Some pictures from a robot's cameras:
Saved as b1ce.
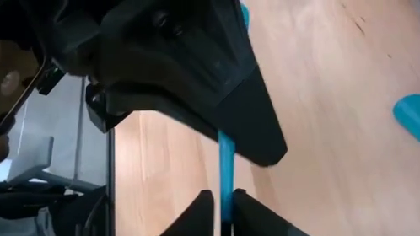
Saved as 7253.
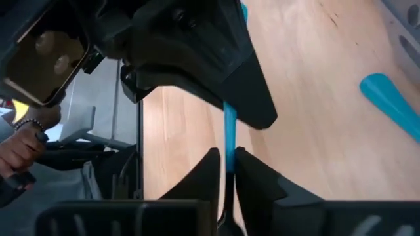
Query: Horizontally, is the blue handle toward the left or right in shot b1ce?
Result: Right.
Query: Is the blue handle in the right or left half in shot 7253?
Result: Right.
